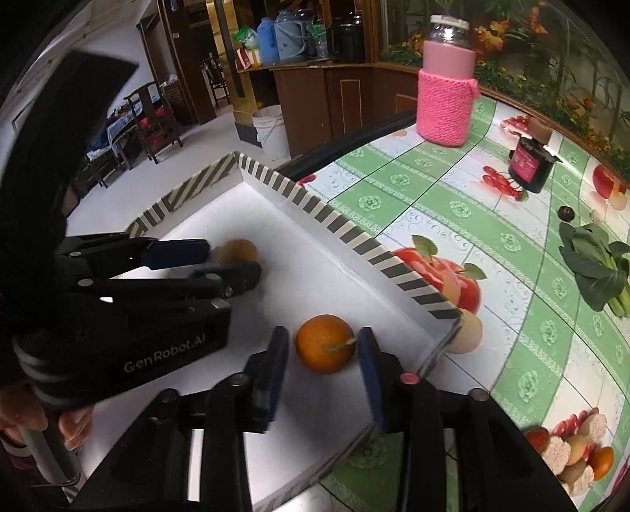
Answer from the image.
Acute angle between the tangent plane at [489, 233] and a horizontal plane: 0°
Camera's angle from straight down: 36°
